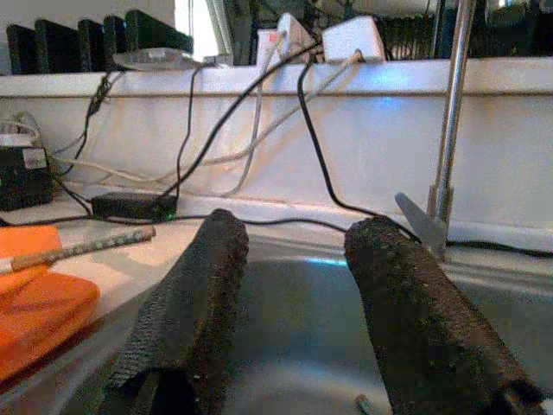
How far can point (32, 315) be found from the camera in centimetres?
24.2

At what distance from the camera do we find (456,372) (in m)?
0.058

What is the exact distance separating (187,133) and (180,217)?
136 millimetres

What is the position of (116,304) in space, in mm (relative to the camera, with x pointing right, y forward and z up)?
(-145, 308, -90)

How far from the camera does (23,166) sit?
61.3 cm

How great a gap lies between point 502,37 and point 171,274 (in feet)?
1.860

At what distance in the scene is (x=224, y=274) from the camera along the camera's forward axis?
0.075 m

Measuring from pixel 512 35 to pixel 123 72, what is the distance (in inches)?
23.04

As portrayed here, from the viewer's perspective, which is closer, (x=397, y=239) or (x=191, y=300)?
(x=191, y=300)

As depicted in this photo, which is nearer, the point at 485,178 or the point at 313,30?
the point at 485,178

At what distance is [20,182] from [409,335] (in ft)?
2.386

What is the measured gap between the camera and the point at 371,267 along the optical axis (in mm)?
89

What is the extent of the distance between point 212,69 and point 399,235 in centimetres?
49.9

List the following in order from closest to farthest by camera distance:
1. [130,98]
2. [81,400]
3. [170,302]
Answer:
[170,302], [81,400], [130,98]

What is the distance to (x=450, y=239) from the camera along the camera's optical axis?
46.6 cm

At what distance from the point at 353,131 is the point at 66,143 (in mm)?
560

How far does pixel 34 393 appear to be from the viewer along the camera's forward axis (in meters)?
0.206

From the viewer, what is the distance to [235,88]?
0.517m

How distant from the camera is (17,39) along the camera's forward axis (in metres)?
0.687

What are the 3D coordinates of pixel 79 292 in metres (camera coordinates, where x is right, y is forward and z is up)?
(-0.163, 0.281, -0.072)

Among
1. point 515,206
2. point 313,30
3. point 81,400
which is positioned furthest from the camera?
point 313,30

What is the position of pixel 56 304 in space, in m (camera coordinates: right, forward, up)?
(-0.167, 0.258, -0.075)

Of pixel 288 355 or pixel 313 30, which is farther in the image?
pixel 313 30
